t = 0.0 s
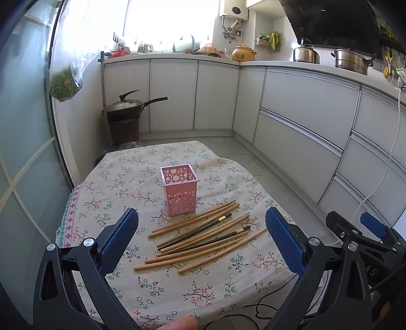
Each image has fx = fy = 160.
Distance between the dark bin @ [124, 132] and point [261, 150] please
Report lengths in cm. 102.6
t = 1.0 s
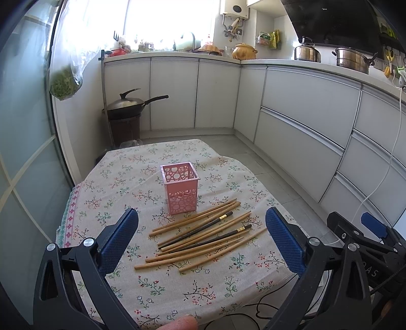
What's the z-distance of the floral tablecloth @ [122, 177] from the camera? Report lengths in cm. 46.2
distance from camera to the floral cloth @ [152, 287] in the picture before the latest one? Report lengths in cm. 20.8
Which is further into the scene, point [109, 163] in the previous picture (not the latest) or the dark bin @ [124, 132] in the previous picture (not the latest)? dark bin @ [124, 132] in the previous picture (not the latest)
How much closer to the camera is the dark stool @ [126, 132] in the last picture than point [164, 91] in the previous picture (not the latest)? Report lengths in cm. 16.9
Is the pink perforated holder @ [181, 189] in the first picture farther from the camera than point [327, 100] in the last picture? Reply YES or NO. NO.
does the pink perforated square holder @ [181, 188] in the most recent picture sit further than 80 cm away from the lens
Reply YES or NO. NO.
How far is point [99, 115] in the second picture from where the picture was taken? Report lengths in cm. 95.1
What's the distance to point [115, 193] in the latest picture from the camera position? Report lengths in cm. 39.9
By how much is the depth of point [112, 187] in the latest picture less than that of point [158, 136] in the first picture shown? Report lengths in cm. 96.1
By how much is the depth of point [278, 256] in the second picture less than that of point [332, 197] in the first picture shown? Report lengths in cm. 29.5
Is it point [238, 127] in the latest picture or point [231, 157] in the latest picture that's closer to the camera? point [231, 157] in the latest picture
